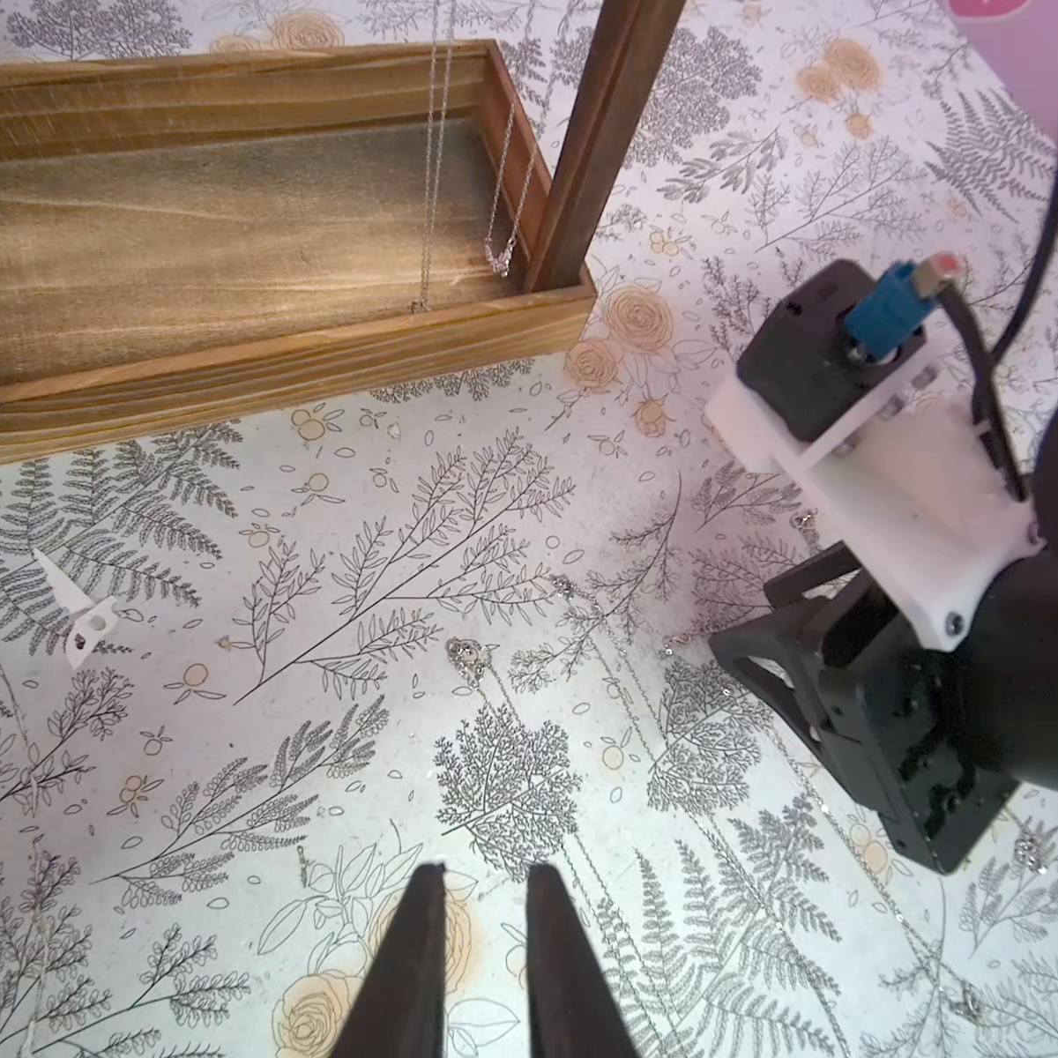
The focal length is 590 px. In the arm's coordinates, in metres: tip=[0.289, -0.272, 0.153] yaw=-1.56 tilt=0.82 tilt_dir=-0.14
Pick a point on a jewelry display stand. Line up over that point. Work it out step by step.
Jewelry display stand: at (189, 366)
Going straight down, the gripper lands at: (442, 820)
Gap right in the image: about -0.103 m
Gap up in the image: about 0.152 m
Image right, in the arm's axes = (cos(yaw), sin(yaw)) = (cos(-1.56), sin(-1.56)) = (0.011, -1.000)
Image up, in the arm's axes = (-sin(yaw), cos(yaw)) = (1.000, 0.011)
Move = gap right * image right + gap up * image up = -0.103 * (0.011, -1.000) + 0.152 * (1.000, 0.011) = (0.151, 0.105) m
New position = tip + move = (0.289, -0.272) + (0.151, 0.105) = (0.440, -0.167) m
Distance to move = sqrt(0.151^2 + 0.105^2) = 0.184 m
Lined up before the move (within 0.02 m)? 0.184 >= 0.02, so no
